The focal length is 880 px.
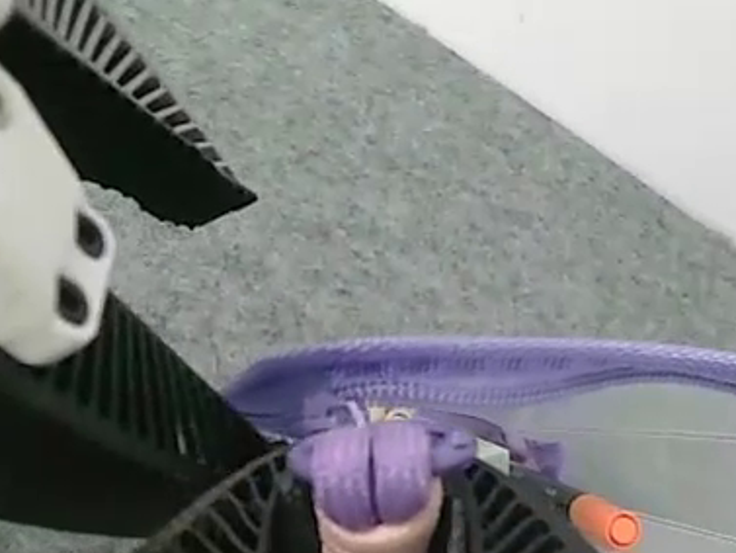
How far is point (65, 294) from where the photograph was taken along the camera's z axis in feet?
0.331

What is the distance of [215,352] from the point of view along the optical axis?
0.354 m

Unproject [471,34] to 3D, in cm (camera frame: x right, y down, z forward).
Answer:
(6.1, -14.2, 51.9)

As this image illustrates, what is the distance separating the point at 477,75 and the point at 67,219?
0.443 metres

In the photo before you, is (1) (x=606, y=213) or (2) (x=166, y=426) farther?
(1) (x=606, y=213)

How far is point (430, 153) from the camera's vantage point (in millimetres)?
463

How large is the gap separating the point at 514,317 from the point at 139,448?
31.3cm

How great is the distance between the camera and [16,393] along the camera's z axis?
0.096 metres

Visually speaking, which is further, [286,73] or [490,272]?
[286,73]

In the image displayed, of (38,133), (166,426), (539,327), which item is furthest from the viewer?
(539,327)

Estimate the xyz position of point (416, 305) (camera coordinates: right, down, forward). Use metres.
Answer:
(0.022, 0.013, 0.397)

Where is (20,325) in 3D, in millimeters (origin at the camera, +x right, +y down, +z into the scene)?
(-35, 5, 94)

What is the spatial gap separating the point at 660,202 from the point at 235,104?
0.242 meters

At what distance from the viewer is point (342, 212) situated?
16.54 inches

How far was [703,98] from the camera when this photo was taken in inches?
18.25

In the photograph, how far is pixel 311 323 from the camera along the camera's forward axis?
375mm

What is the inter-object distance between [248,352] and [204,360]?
0.018 m

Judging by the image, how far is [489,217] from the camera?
1.464ft

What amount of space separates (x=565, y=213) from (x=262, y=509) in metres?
0.379

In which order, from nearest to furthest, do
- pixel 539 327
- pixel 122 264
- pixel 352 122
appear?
pixel 122 264
pixel 539 327
pixel 352 122

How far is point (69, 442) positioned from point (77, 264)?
2.1 cm

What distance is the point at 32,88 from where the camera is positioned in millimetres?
133

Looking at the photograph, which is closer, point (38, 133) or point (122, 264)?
point (38, 133)
